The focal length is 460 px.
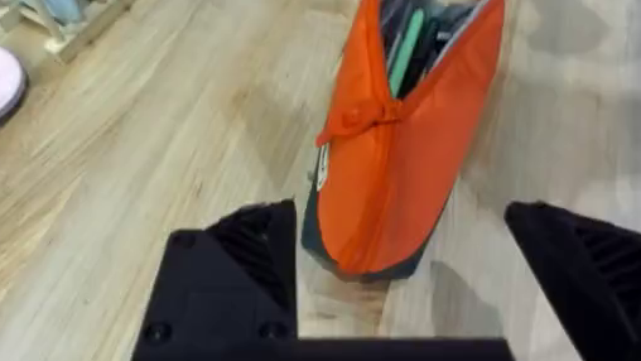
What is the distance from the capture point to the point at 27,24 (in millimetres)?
383

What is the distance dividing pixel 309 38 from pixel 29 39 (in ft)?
0.778

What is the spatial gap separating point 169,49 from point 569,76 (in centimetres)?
33.6

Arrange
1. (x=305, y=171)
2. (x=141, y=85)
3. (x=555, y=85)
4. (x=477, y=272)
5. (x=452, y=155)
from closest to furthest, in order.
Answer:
(x=452, y=155), (x=477, y=272), (x=305, y=171), (x=141, y=85), (x=555, y=85)

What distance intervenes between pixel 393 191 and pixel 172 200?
0.528 ft

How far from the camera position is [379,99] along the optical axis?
0.250m

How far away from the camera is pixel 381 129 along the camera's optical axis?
244 millimetres

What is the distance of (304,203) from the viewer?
32.5 cm

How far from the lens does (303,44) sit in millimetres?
392

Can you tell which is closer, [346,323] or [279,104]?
[346,323]

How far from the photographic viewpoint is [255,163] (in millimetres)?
337

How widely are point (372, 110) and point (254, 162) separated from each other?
0.401 ft

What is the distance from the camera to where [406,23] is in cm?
34.8

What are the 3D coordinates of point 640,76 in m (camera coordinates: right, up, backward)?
(0.268, 0.088, -0.399)

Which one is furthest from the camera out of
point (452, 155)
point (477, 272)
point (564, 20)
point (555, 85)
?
point (564, 20)

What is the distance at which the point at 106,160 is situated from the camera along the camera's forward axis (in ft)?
1.081

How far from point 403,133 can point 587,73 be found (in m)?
0.243

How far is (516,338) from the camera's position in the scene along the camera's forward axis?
0.293 meters

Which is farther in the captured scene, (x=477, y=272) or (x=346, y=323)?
(x=477, y=272)

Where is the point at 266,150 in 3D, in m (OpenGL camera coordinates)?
(-0.040, 0.022, -0.342)

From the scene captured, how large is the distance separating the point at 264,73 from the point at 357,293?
19.1 centimetres

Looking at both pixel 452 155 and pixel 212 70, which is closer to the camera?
pixel 452 155

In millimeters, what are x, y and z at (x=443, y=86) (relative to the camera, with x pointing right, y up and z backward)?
(72, 56, -275)
